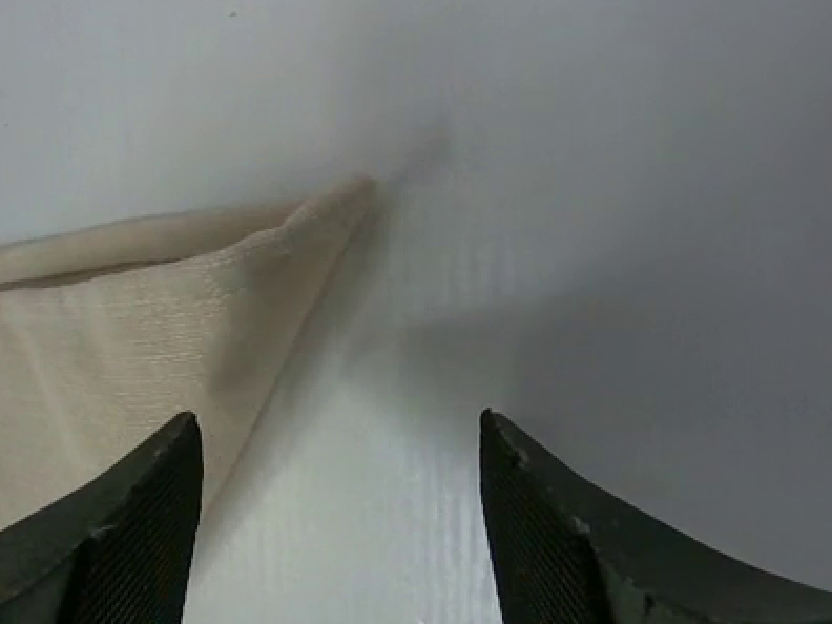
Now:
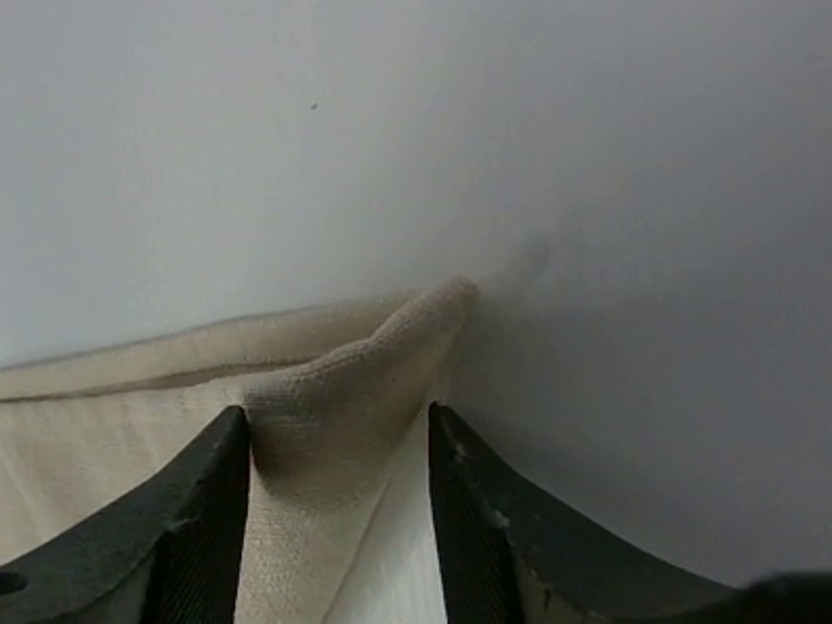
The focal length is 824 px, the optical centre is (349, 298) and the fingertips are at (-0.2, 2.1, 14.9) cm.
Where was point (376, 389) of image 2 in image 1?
[284, 272]
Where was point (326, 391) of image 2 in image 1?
[229, 281]
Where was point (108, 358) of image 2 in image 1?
out of view
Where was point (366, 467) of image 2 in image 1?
[270, 351]
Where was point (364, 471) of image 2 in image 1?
[268, 355]
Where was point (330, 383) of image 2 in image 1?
[233, 273]
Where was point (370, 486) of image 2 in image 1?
[267, 364]
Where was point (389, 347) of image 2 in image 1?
[297, 237]
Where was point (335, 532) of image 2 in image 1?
[236, 415]
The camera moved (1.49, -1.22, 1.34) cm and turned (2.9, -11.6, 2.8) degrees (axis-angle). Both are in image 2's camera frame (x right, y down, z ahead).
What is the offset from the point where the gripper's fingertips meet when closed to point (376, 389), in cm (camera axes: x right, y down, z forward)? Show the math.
Same point in image 1: (284, 272)
Lens distortion: small
Corrected for the turn = (284, 272) rotated by (-2.9, 11.6, -2.8) degrees = (451, 313)
Parallax in y = 313 - 389 = -76 px
Pixels from centre = 313 - 298 = 15 px
Depth = (focal length × move down - pixels from centre × move ahead) / parallax = (824 × (-1.22) - 15 × 1.34) / (-76) = (-1005.28 - 20.1) / (-76) = -1025.38 / (-76) = 13.5 cm
Right of the camera = (x - centre x) × depth / focal length = (376 - 349) × 13.5 / 824 = 0.4 cm
Down from the camera = (y - centre y) × depth / focal length = (389 - 298) × 13.5 / 824 = 1.5 cm
From the fingertips = (right, down, depth) - fingertips = (0.4, 1.5, 13.5) - (-0.2, 2.1, 14.9) = (0.6, -0.6, -1.4) cm
Would the fingertips close on that exact spot? maybe
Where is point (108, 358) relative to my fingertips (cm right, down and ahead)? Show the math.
Same point in image 1: out of view, so can't triangulate
Estimated depth ≈ 22.2 cm
Right of the camera = (x - centre x) × depth / focal length = (108 - 349) × 22.2 / 824 = -6.5 cm
Down from the camera = (y - centre y) × depth / focal length = (358 - 298) × 22.2 / 824 = 1.6 cm
From the fingertips = (right, down, depth) - fingertips = (-6.5, 1.6, 22.2) - (-0.2, 2.1, 14.9) = (-6.3, -0.5, 7.3) cm
Would the fingertips close on that exact spot? no
